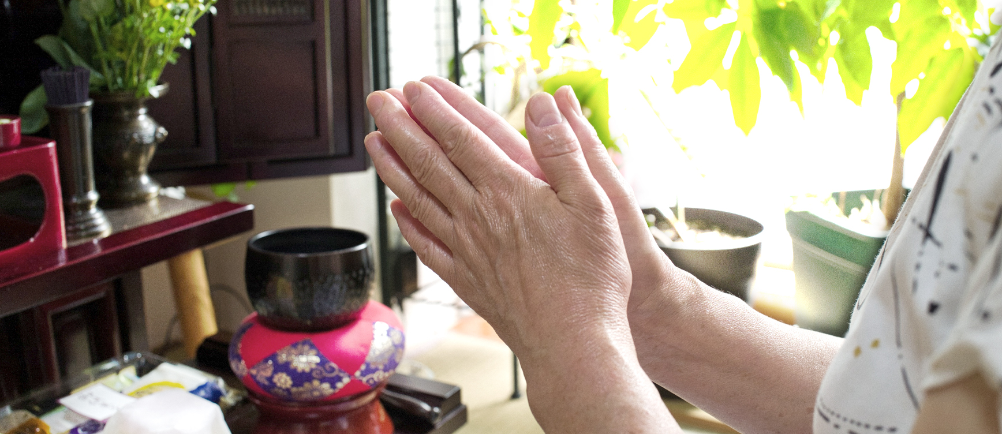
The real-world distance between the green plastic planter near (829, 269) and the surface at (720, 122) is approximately 34 centimeters.
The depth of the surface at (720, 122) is 176 centimeters.
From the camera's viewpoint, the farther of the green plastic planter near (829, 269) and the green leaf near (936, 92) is the green plastic planter.
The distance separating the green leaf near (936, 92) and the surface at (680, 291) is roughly 41 centimeters.
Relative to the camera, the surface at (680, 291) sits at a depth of 102 centimeters.
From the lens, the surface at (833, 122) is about 171 centimeters away.
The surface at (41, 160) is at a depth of 118 centimeters.
